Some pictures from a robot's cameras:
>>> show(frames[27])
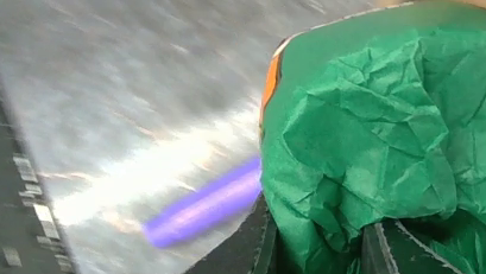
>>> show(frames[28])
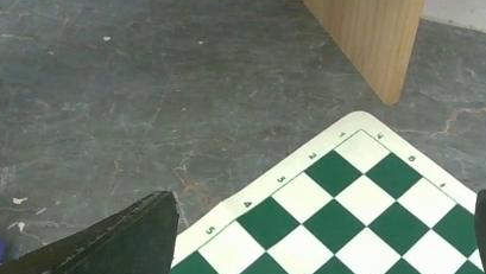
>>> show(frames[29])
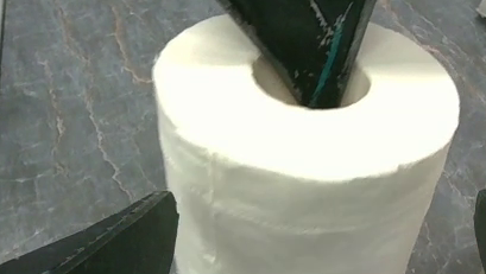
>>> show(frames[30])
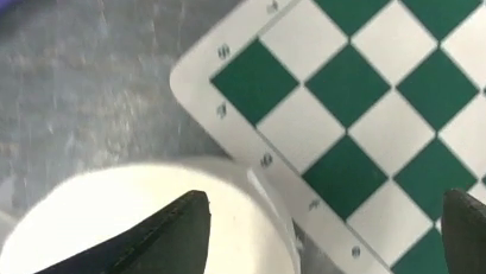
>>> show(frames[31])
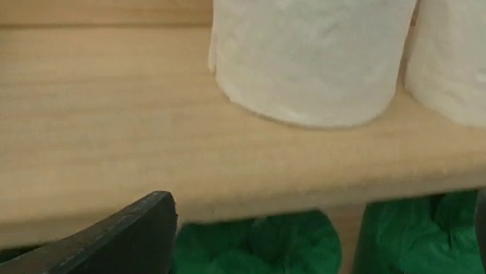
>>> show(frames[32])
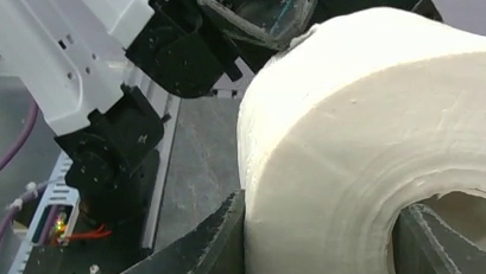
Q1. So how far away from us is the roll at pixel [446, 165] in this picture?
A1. 0.116 metres

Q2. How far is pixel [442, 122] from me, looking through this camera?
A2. 0.113 metres

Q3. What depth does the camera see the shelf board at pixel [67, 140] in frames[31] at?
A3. 0.263 metres

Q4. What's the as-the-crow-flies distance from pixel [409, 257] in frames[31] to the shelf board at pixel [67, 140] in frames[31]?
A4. 0.226 metres

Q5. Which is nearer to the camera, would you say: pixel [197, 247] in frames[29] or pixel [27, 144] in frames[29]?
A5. pixel [197, 247] in frames[29]

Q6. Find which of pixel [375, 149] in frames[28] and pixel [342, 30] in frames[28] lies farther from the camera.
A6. pixel [342, 30] in frames[28]

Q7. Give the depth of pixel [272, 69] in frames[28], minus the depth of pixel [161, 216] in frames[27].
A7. 0.089 metres

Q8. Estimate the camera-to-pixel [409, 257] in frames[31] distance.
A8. 0.339 metres

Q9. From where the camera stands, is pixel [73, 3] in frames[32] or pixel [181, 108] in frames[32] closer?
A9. pixel [73, 3] in frames[32]

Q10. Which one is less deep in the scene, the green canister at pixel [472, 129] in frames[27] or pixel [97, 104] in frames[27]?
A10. the green canister at pixel [472, 129] in frames[27]

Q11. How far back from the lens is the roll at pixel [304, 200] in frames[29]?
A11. 0.138 metres

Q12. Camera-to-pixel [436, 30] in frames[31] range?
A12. 0.282 metres

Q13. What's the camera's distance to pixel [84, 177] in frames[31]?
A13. 0.242 metres

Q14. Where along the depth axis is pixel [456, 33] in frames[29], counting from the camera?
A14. 0.548 metres

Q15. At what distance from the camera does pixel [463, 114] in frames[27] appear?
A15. 0.116 metres

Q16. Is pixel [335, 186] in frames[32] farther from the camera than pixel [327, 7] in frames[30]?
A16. no

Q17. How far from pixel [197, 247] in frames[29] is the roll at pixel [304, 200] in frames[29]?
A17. 0.050 metres

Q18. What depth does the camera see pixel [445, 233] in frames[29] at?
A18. 0.405 metres

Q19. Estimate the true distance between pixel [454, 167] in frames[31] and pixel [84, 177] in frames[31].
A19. 0.183 metres

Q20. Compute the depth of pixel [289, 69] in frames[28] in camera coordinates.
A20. 0.527 metres

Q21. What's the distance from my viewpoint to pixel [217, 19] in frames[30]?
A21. 0.298 metres

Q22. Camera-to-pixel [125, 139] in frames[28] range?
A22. 0.478 metres

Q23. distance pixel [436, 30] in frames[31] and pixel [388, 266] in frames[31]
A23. 0.169 metres

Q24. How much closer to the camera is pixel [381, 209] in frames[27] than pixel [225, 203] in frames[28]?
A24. 0.317 metres

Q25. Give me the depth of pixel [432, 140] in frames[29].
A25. 0.146 metres

